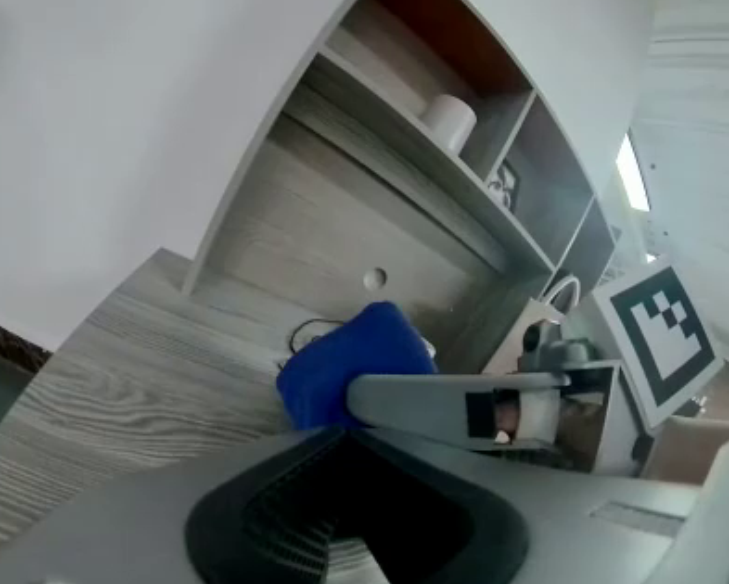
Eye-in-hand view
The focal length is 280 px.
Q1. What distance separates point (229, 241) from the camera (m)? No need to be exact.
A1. Approx. 0.43 meters

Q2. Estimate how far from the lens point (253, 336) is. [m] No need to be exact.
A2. Approx. 0.32 meters

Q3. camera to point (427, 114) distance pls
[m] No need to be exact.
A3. Approx. 0.40 meters

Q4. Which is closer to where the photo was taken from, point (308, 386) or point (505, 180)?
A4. Point (308, 386)

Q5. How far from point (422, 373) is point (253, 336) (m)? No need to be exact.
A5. Approx. 0.24 meters

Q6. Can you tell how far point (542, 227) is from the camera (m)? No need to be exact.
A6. Approx. 0.63 meters

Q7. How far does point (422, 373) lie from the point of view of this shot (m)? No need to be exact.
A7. Approx. 0.15 meters

